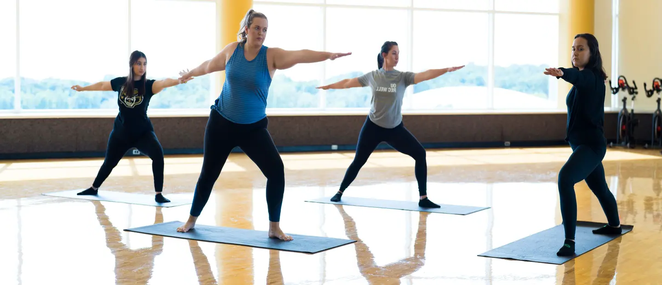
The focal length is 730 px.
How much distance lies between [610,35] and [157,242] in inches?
461

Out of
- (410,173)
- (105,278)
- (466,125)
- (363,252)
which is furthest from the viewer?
(466,125)

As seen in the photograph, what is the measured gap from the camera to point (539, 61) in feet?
47.9

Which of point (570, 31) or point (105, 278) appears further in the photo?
point (570, 31)

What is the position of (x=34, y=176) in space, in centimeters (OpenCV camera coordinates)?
(-340, 39, 834)

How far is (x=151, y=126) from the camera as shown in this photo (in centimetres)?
634

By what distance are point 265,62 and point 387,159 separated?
263 inches

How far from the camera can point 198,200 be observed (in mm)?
4777

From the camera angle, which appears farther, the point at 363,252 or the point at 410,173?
the point at 410,173

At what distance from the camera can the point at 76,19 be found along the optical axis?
1153 centimetres

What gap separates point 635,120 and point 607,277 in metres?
10.1

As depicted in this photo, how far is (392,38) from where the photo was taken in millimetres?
13391

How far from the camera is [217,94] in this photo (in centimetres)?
1188

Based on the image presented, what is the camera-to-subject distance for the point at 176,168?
30.9 feet

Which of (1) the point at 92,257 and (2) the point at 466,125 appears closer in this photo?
(1) the point at 92,257

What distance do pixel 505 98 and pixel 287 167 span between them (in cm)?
617

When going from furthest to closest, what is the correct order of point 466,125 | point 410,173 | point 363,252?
point 466,125, point 410,173, point 363,252

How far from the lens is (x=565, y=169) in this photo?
4.29 metres

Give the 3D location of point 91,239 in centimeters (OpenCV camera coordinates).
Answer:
(-153, 62, 466)

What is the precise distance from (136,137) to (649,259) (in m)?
4.13

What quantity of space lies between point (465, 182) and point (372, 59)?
5739mm

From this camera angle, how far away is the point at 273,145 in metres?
4.52

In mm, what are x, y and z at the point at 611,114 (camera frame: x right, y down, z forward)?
(5327, -529, 13852)
